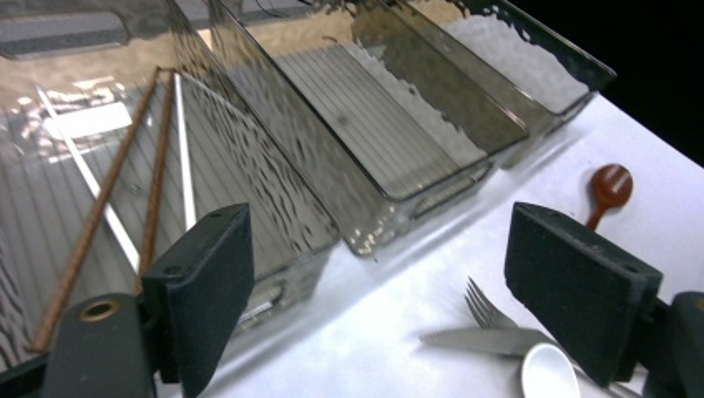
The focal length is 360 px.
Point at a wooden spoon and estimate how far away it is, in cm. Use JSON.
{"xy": [611, 179], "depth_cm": 36.8}
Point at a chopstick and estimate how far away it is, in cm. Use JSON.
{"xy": [62, 294], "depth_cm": 19.4}
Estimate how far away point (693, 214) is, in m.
0.40
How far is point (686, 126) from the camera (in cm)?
68.2
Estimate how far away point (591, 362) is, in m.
0.07
